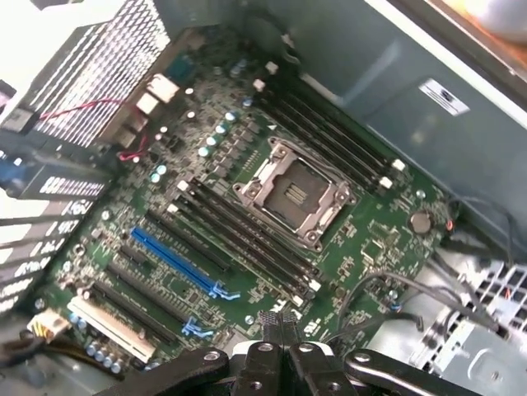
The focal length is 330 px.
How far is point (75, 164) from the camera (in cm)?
24.1
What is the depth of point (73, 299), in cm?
28.7
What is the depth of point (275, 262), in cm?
31.0
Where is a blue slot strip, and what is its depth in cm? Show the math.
Location: (198, 278)
Edge pixels: (131, 232), (231, 299)
Size in the image = sqrt((231 - 131)^2 + (299 - 232)^2) = 120 px
Physical size ≈ 11.0 cm
Depth = focal length * physical size / size in the image = 330 * 11.0 / 120 = 30.2 cm
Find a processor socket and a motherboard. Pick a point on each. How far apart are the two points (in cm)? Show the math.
Processor socket: at (297, 197), depth ≈ 31.3 cm
Motherboard: at (260, 202), depth ≈ 30.3 cm
Gap in the image plane ≈ 3.6 cm
Depth gap = 31.3 - 30.3 = 1.0 cm
Straight-line distance = sqrt(gap in the image plane^2 + depth gap^2) = sqrt(3.6^2 + 1.0^2) = 3.7 cm
